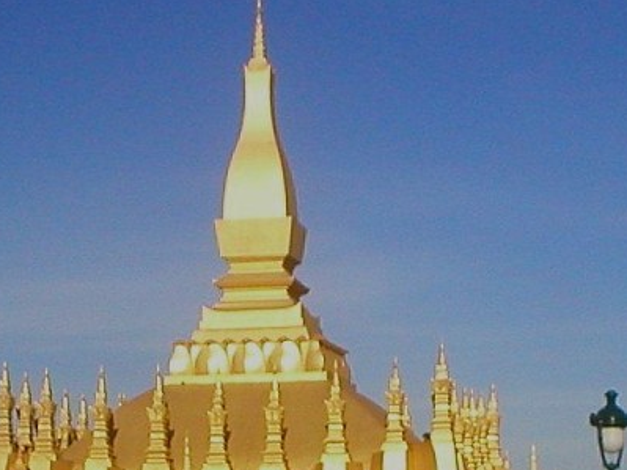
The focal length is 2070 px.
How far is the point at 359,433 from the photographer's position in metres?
55.1

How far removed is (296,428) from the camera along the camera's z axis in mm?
55954

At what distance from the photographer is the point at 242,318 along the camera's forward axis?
5962 cm

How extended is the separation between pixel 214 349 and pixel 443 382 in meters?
8.20

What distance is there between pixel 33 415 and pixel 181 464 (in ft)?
17.1

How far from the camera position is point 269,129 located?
62.1m

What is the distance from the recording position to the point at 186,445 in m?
56.2

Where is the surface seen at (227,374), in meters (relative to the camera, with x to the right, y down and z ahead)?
(-2.45, 3.96, 58.64)

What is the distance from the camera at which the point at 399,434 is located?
53.1 m

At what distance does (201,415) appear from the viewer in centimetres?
5707

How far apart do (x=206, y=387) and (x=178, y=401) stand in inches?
37.3

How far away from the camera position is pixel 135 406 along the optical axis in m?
59.0

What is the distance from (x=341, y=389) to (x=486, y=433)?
4.72 meters

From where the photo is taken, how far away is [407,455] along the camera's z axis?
5301 centimetres

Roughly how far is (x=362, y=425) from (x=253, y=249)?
7752 millimetres

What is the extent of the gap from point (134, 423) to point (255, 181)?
828 centimetres

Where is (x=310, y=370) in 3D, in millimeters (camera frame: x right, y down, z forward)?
(-89, 3804, 58269)

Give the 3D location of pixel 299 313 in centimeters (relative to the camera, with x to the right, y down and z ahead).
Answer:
(-41, 226, 5960)
